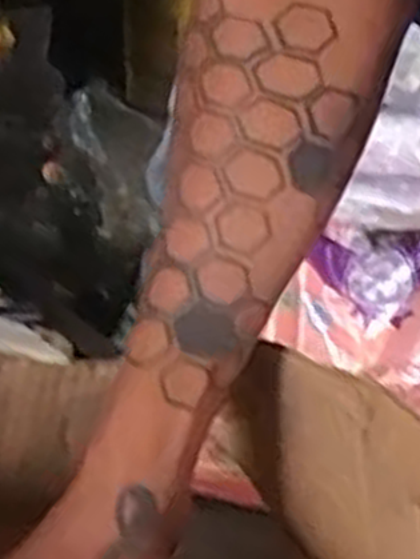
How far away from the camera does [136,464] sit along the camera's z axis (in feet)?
1.352

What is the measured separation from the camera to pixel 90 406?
534 millimetres

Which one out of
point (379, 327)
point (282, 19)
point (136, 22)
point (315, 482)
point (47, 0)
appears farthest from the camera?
point (136, 22)

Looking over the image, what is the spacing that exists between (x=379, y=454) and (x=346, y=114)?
5.47 inches

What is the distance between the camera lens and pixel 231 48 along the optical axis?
406mm

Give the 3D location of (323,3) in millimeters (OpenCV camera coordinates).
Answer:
(42, -100, 396)

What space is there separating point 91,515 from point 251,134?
16.2 cm

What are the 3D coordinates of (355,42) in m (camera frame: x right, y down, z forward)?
(0.056, -0.089, 0.404)

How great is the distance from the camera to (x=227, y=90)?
16.01 inches

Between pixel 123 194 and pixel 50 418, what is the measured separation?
41.76 inches

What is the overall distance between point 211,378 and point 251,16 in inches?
5.46

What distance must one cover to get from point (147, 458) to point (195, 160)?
11.9 centimetres

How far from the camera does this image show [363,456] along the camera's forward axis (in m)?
0.446

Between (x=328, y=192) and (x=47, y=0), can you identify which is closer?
(x=328, y=192)

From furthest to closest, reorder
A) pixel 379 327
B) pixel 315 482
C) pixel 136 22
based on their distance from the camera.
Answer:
pixel 136 22, pixel 379 327, pixel 315 482

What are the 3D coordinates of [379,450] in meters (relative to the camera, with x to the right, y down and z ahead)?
(0.071, 0.071, 0.425)

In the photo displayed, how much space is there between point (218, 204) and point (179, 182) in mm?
19

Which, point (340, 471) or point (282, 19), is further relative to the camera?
point (340, 471)

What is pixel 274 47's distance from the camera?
1.308 ft

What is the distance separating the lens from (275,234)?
41.7 centimetres

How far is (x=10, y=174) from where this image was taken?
0.964 metres

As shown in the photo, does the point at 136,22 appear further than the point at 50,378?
Yes

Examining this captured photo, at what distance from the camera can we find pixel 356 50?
0.406 meters
